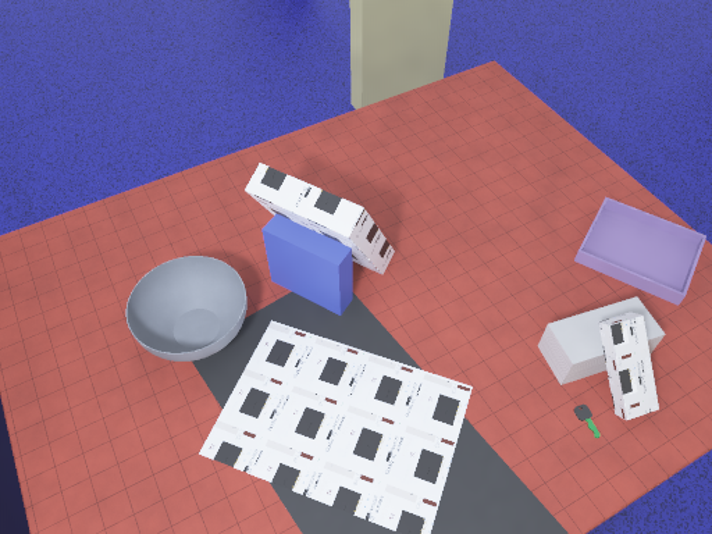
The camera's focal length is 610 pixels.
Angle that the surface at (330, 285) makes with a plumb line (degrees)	0
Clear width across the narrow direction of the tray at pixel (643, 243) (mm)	126
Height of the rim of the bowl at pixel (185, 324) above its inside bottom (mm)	65
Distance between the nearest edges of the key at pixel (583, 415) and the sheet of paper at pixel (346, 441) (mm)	132
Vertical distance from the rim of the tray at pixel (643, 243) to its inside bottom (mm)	20
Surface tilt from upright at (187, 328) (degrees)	90
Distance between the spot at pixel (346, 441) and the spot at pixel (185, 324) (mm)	289
